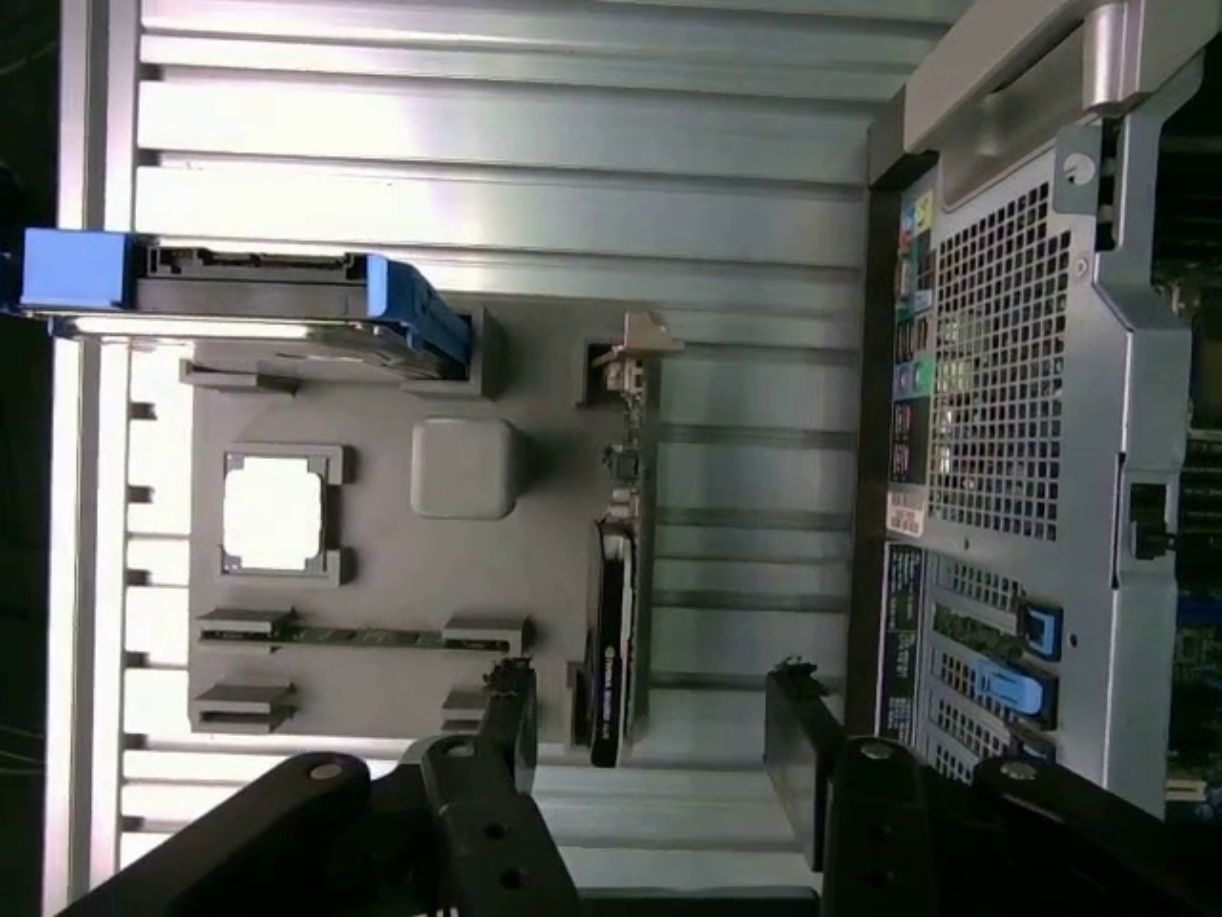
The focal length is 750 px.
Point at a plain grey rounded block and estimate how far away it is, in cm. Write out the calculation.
Pixel: (464, 459)
Edge pixels: (411, 469), (514, 469)
Span in the image = 514 − 411 = 103 px
True span ≈ 2.9 cm
Distance = focal length × true span ÷ span in the image = 750 × 2.9 ÷ 103 = 21.1 cm
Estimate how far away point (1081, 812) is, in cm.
8.6
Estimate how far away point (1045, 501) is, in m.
0.23
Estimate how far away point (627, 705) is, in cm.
28.4
